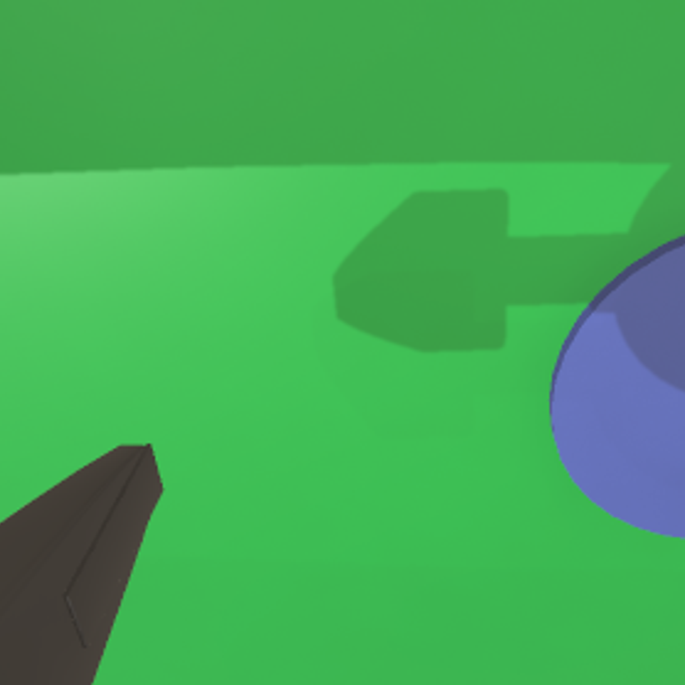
Measured from the camera, the point at x=508, y=287 is 161 millimetres away.
Measured from the camera, the point at x=351, y=417 is 188 millimetres away.
Checking the point at x=602, y=13 against the point at x=457, y=262, the one with less depth is the point at x=602, y=13.
The point at x=668, y=50 is at a depth of 127 millimetres.
The point at x=582, y=65 sits 131 millimetres from the camera.
